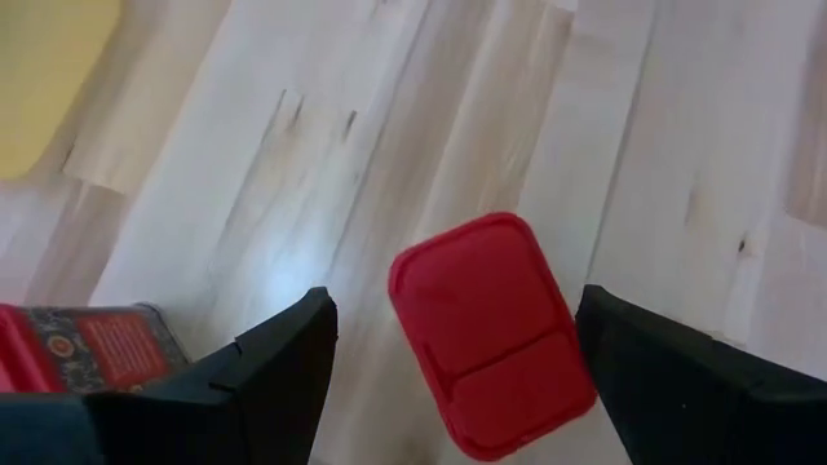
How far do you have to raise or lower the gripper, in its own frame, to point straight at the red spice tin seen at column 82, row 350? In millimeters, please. down: 24 millimeters
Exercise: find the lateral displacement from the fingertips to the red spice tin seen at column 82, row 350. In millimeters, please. left: 117 millimeters
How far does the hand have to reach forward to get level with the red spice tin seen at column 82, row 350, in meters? approximately 0.015 meters
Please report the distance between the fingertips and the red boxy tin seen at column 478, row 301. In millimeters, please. approximately 16 millimeters
